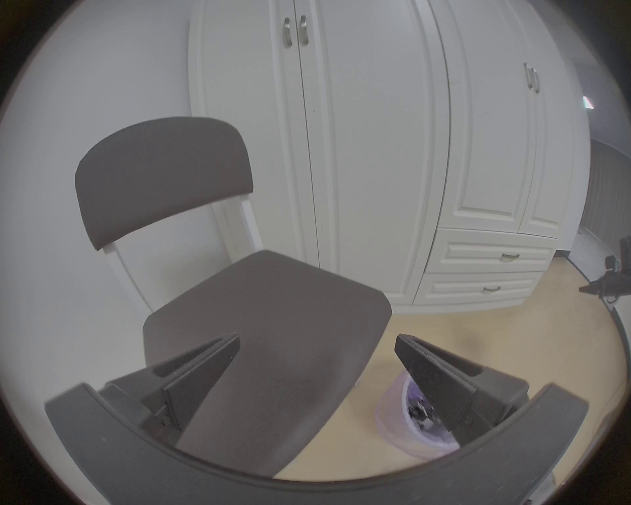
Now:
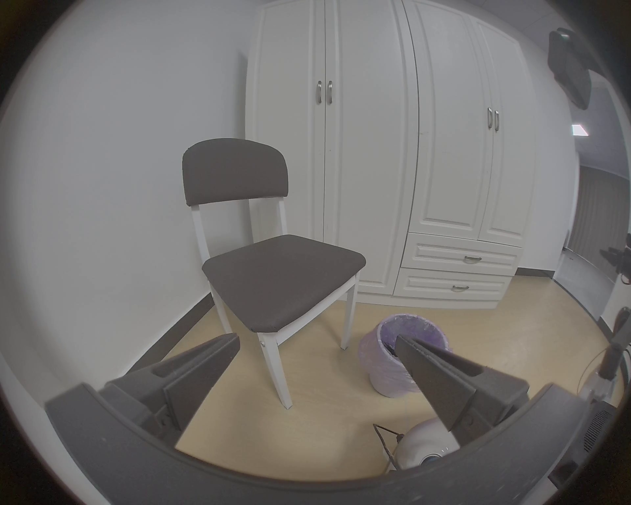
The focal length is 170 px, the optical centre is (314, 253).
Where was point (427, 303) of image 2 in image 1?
[451, 308]
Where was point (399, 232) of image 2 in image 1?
[425, 228]
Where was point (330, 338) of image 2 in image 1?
hidden
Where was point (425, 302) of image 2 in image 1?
[449, 307]
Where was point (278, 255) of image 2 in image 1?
[238, 312]
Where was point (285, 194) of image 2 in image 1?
[249, 190]
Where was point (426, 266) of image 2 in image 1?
[455, 269]
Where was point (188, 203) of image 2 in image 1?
[95, 244]
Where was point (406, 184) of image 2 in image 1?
[435, 158]
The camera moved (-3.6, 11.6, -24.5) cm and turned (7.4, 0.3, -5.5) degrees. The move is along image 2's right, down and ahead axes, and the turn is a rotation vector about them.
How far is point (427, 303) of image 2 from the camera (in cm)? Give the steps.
Same point in image 1: (451, 308)
Lens distortion: too large to triangulate
Depth by eye ≈ 86.0 cm
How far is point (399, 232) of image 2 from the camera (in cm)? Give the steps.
Same point in image 1: (425, 228)
Lens distortion: too large to triangulate
Depth by eye ≈ 74.2 cm
